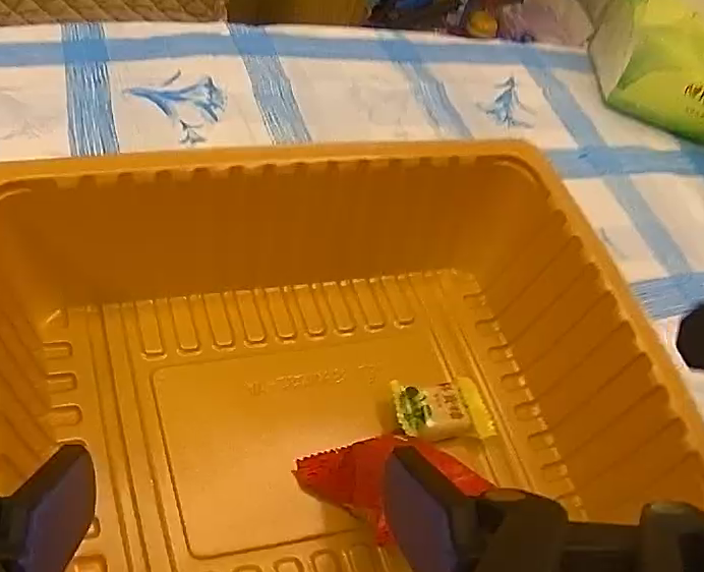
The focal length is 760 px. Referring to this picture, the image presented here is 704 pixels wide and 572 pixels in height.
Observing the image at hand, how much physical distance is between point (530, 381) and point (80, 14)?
0.939m

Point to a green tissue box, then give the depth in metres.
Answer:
[684, 80], 0.527 metres

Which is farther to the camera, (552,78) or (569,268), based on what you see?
(552,78)

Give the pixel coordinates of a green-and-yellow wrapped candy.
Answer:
(440, 408)

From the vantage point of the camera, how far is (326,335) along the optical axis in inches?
13.73

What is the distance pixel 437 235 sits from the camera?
378 millimetres

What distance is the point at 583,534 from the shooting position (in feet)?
0.311

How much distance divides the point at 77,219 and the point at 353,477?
152 mm

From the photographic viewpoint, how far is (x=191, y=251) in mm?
328

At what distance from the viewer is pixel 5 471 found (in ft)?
0.687

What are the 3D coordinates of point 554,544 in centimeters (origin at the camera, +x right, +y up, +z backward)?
(2.6, -3.2, -8.9)

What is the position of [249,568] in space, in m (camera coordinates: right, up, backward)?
(-0.036, -0.106, -0.269)

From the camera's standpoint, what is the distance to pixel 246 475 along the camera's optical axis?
29.4 cm

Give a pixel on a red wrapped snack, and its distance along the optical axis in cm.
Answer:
[353,477], 27.6 cm

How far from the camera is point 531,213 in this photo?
0.365 meters

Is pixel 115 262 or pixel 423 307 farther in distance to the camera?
pixel 423 307

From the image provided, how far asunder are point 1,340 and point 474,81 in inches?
15.43

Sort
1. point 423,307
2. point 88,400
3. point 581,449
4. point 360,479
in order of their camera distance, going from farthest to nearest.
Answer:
point 423,307 > point 581,449 > point 88,400 > point 360,479

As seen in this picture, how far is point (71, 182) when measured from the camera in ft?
0.940

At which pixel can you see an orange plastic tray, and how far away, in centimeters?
(261, 172), 31.7 centimeters

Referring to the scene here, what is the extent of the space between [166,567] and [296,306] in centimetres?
13.9
